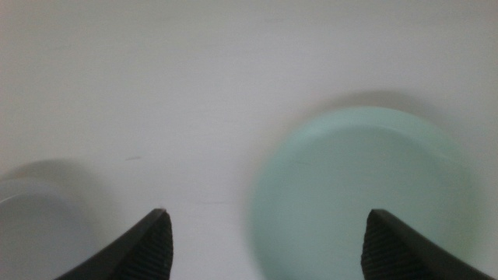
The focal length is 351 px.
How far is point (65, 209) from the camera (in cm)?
34.5
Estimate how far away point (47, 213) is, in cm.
34.8
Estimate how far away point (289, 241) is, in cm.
30.4
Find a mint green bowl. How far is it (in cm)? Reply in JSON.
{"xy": [362, 190], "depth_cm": 30.0}
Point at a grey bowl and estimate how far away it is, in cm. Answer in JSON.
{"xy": [35, 226], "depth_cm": 34.7}
